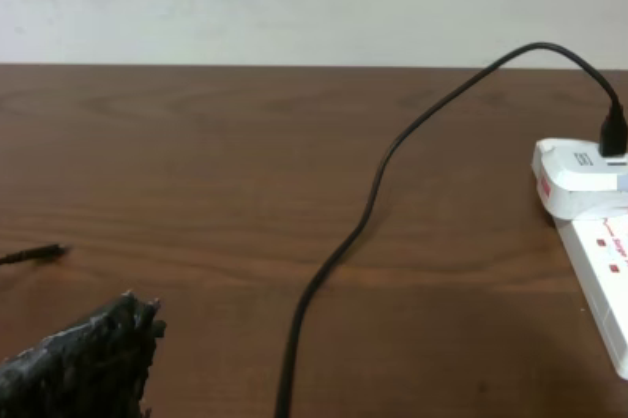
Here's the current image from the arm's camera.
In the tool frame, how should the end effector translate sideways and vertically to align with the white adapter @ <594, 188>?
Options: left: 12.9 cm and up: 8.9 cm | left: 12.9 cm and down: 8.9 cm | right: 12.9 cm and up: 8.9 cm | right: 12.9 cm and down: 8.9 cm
right: 12.9 cm and down: 8.9 cm
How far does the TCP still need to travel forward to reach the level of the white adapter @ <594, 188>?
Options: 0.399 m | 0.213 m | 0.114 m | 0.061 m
0.213 m
